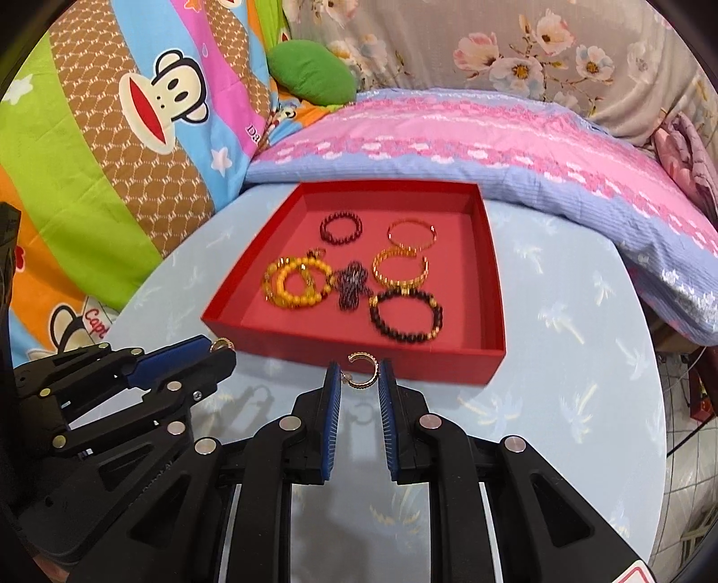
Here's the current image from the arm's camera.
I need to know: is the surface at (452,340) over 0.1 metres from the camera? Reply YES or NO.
YES
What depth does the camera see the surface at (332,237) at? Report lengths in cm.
33.8 centimetres
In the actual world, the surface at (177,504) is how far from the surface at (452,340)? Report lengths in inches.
8.5 inches
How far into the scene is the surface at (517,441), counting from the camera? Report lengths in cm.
6.5 centimetres
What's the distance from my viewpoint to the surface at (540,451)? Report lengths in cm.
14.7 centimetres
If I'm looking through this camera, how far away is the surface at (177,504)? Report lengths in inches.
1.8 inches
